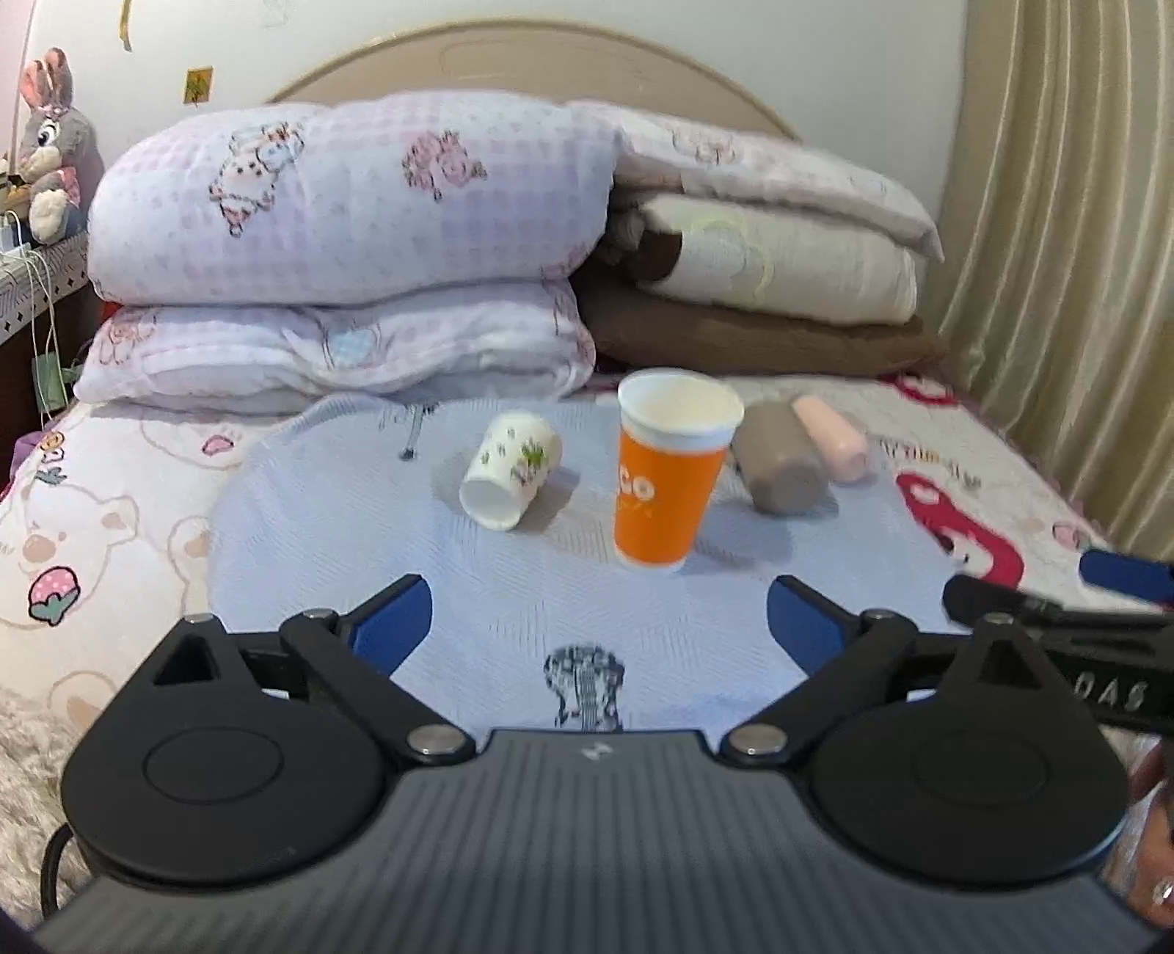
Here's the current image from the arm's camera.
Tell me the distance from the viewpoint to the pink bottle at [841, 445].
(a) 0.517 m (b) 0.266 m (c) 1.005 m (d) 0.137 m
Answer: a
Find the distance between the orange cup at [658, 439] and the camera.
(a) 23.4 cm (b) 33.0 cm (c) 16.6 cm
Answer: b
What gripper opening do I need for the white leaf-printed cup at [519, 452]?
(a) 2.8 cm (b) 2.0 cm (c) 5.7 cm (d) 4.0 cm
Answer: c
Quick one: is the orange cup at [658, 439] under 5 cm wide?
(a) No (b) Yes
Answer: a
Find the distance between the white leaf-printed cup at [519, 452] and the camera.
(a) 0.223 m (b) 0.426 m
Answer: b
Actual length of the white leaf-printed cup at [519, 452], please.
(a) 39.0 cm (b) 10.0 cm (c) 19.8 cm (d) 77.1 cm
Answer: b
